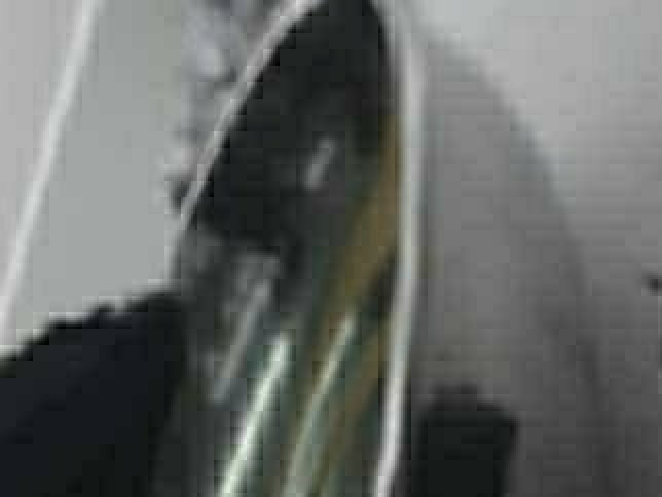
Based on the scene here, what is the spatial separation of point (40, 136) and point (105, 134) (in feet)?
0.13

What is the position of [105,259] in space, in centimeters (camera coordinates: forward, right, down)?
(81.3, -13.4, 0.7)

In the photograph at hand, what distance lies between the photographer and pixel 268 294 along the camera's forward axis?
13.02 inches

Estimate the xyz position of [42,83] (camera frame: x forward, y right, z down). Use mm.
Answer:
(718, -152, -88)

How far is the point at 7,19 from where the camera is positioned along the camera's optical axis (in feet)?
2.27

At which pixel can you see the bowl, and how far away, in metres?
[286,403], 0.327 metres

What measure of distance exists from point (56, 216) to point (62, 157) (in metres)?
0.05

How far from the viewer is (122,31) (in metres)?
0.67

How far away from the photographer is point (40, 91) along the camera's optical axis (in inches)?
28.51

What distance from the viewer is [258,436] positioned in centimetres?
33.2

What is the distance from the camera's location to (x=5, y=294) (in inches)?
33.52

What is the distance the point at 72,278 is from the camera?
82.9 centimetres

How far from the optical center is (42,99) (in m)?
0.73
